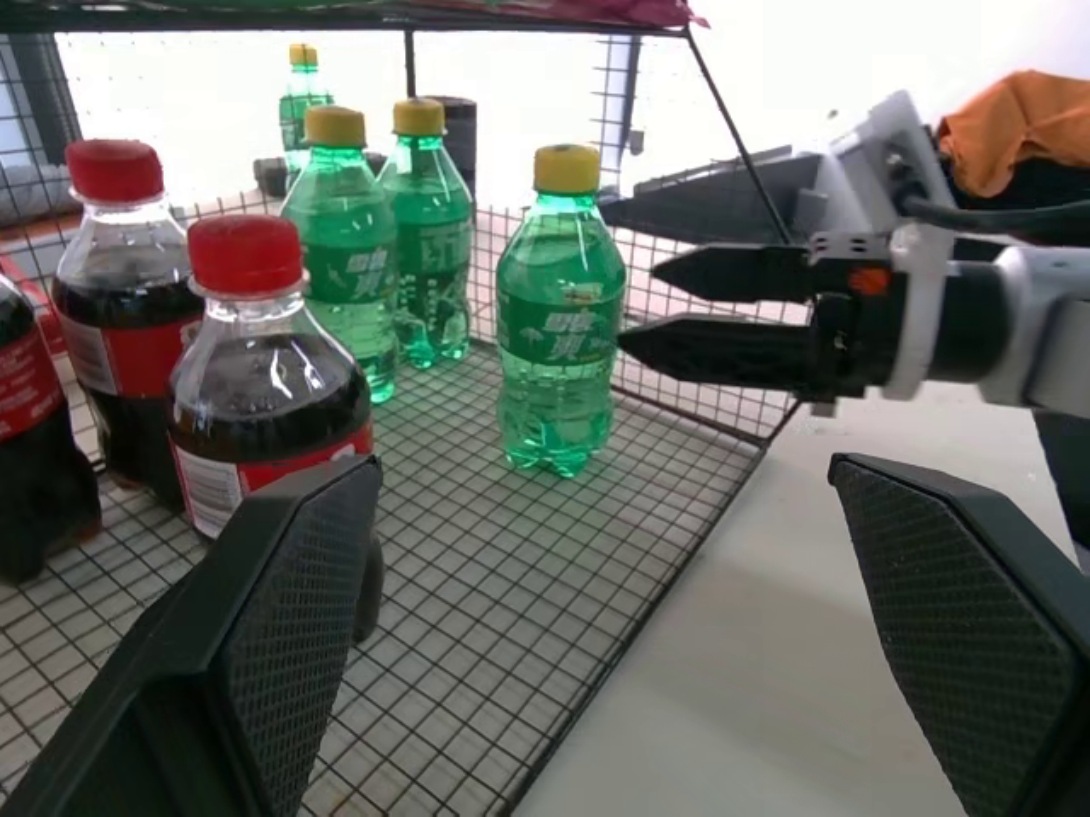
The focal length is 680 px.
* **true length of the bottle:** 15.9 cm
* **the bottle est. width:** 5.8 cm
